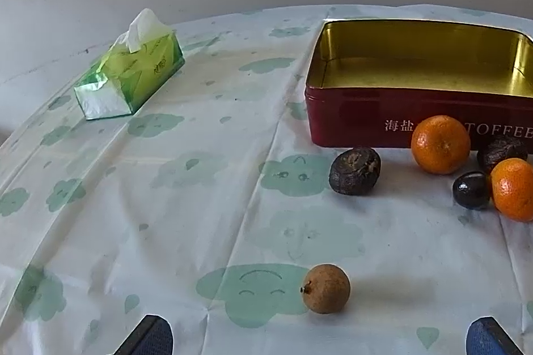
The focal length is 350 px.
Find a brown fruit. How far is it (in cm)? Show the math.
Location: (324, 289)
Endpoints: (300, 288), (350, 288)
Apparent span = 350 - 300 = 50 px
True span ≈ 2.4 cm
Distance = focal length * true span / apparent span = 350 * 2.4 / 50 = 16.8 cm
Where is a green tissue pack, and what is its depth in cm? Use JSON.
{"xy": [145, 56], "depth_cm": 36.7}
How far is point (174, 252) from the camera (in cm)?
21.4
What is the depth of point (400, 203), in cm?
22.3
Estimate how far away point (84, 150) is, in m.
0.323
